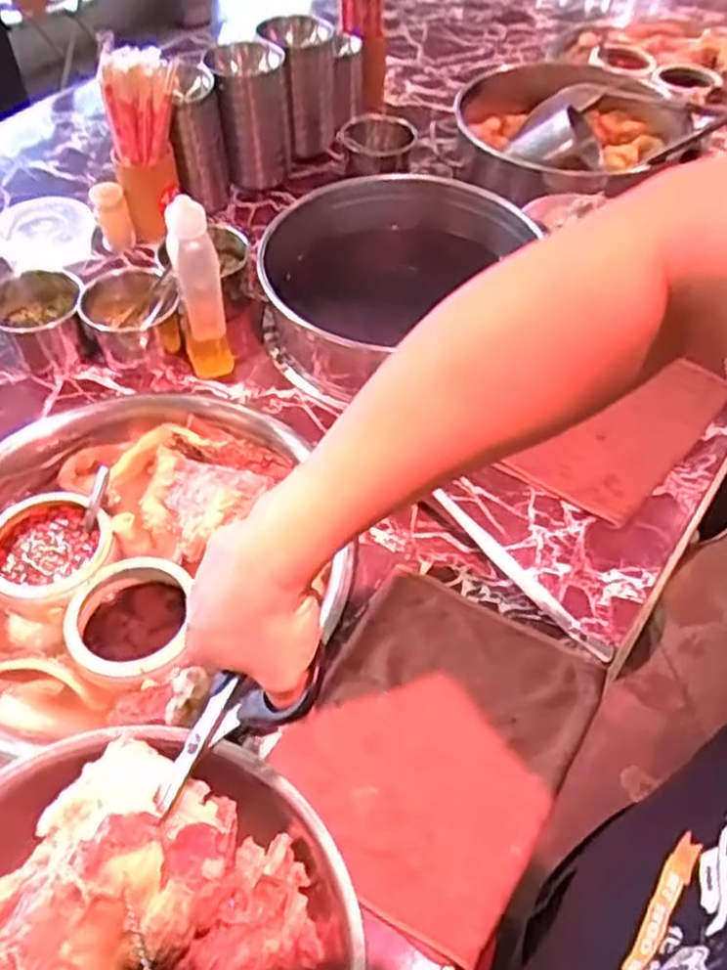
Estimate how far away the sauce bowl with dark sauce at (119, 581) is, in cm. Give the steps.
Opposite edges: (126, 558), (126, 689)
Physical size ~ 12.5 cm
Size in pixels = 689 - 558 = 131 px
Focal length ~ 760 px
Distance from the camera = focal length * physical size / size in pixels = 760 * 12.5 / 131 = 72.5 cm
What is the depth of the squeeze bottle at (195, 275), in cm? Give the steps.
Opposite edges: (181, 194), (217, 379)
Physical size ~ 20.9 cm
Size in pixels = sqrt((217 - 181)**2 + (379 - 194)**2) = 188 px
Distance from the camera = focal length * physical size / size in pixels = 760 * 20.9 / 188 = 84.5 cm
